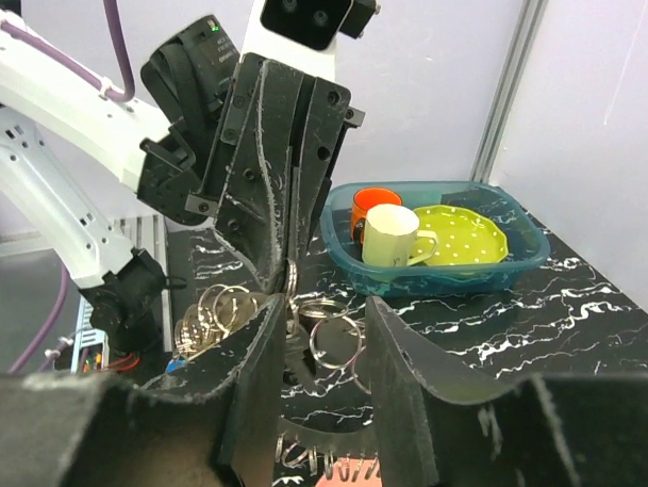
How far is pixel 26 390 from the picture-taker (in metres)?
0.034

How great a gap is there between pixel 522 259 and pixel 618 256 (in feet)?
0.588

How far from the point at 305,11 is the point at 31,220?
0.380 m

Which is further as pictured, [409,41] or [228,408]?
[409,41]

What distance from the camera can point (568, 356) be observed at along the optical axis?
1.972ft

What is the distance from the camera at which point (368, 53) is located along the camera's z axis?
74.7 cm

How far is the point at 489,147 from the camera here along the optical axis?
0.944 m

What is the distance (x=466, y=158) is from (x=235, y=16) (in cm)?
59.0

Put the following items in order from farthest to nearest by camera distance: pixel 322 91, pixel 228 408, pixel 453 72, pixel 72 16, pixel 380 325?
1. pixel 453 72
2. pixel 72 16
3. pixel 322 91
4. pixel 380 325
5. pixel 228 408

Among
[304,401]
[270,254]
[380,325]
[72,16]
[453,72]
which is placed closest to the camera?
[380,325]

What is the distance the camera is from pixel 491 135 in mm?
927

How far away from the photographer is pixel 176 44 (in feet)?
0.900

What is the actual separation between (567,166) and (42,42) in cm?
82.3

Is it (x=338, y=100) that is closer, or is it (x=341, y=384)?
(x=338, y=100)

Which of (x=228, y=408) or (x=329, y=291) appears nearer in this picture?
(x=228, y=408)

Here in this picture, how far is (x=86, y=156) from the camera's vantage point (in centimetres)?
70.8

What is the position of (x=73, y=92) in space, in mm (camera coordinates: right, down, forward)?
(-202, -122, 337)

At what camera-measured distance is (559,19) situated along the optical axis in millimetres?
741

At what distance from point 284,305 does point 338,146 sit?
0.142m

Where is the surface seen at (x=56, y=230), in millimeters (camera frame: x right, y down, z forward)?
(-283, -13, 441)

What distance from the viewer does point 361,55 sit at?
74.4 centimetres

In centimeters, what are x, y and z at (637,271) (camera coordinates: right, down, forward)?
(52.9, 4.7, 68.7)

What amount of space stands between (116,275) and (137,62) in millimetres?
357
